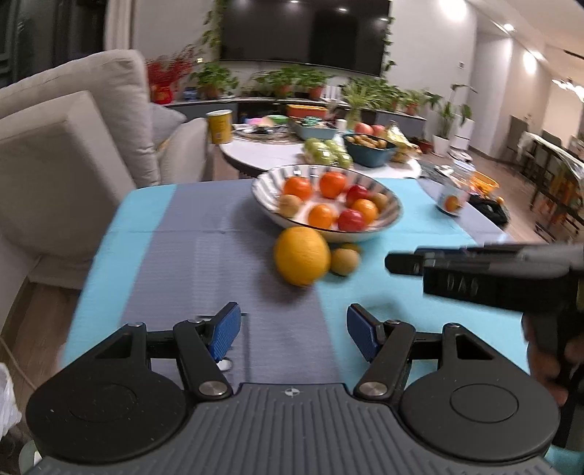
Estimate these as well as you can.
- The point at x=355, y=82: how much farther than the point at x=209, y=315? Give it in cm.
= 210.1
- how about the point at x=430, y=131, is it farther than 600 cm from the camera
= no
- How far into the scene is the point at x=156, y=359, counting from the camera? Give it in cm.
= 16.5
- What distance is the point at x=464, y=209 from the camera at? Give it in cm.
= 42.4
